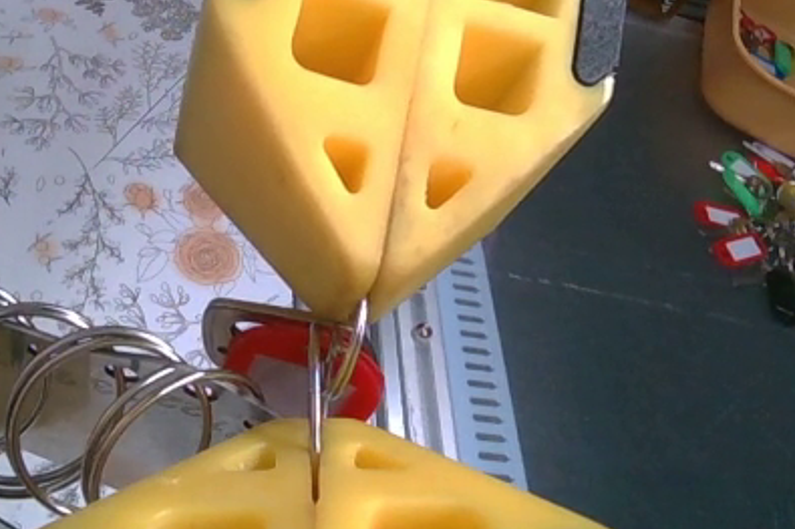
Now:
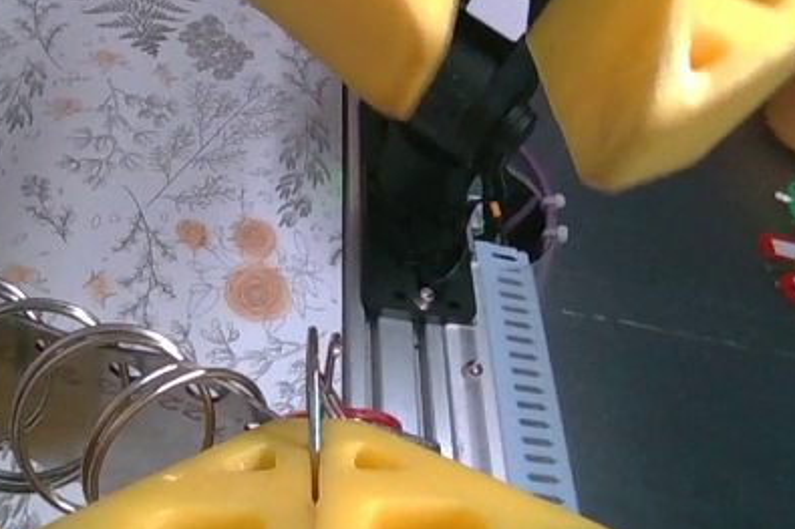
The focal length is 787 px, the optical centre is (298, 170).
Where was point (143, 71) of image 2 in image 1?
[88, 30]
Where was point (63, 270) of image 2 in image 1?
[6, 233]
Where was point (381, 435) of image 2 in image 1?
on the gripper
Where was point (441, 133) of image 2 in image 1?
hidden
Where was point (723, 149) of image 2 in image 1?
[661, 120]
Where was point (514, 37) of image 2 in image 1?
hidden
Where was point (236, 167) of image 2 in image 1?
hidden
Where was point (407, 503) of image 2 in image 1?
on the gripper
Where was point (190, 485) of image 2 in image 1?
on the gripper
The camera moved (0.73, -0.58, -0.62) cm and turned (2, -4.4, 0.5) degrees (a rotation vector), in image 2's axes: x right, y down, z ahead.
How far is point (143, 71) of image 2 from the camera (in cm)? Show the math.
Same point in image 1: (88, 30)
Lens distortion: small
Corrected for the turn = (88, 30) rotated by (-2, 4.4, -0.5) degrees = (151, 62)
Parallax in y = 62 - 71 = -9 px, too small to triangulate
Depth by eye ≈ 57.4 cm
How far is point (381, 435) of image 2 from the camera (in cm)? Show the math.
Same point in image 1: it moves with the camera, so can't triangulate
Depth by eye ≈ 8.4 cm
